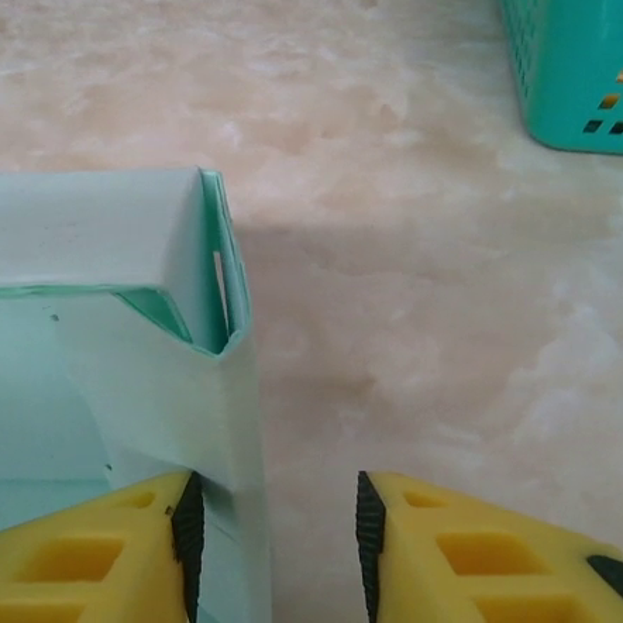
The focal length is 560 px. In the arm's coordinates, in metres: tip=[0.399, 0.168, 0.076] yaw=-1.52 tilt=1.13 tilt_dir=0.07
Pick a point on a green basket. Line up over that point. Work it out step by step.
Green basket: at (619, 30)
Spot straight below the gripper: (292, 583)
Gap right in the picture ~ 0.115 m
Gap up in the picture ~ 0.153 m
Picture right, in the arm's axes = (cos(yaw), sin(yaw)) = (cos(-1.52), sin(-1.52)) = (0.051, -0.999)
Picture up, in the arm's axes = (-sin(yaw), cos(yaw)) = (0.999, 0.051)
Move = gap right * picture right + gap up * picture up = 0.115 * (0.051, -0.999) + 0.153 * (0.999, 0.051) = (0.159, -0.107) m
Target = tip + move = (0.399, 0.168) + (0.159, -0.107) = (0.558, 0.061) m
Length of the move = sqrt(0.159**2 + (-0.107)**2) = 0.192 m
Lined up before the move (within 0.02 m)? 0.192 >= 0.02, so no
